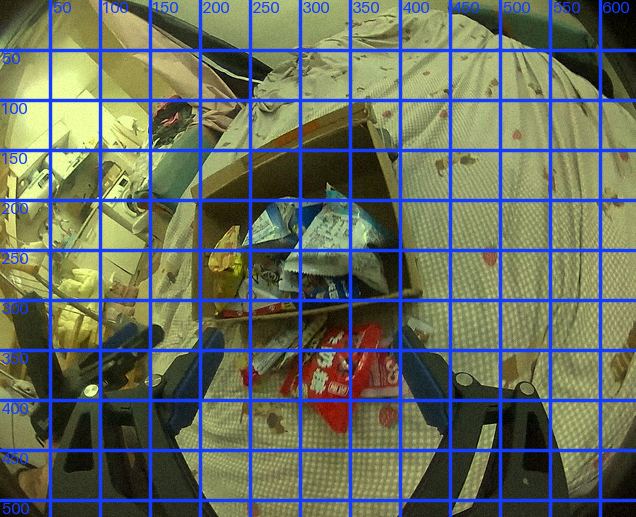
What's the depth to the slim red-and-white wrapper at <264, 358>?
26.3 centimeters.
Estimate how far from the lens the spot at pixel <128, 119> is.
199.9 centimeters.
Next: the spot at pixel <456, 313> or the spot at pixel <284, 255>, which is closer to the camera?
The spot at pixel <456, 313>.
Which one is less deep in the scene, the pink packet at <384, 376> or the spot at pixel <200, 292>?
The pink packet at <384, 376>.
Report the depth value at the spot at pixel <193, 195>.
34.7 centimeters.
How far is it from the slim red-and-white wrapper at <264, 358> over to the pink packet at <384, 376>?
13.3 centimeters.
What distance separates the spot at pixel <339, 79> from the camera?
71.7 centimeters.
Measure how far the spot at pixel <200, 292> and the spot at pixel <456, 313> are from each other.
32.2 centimeters.
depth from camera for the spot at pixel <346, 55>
77.3 centimeters.
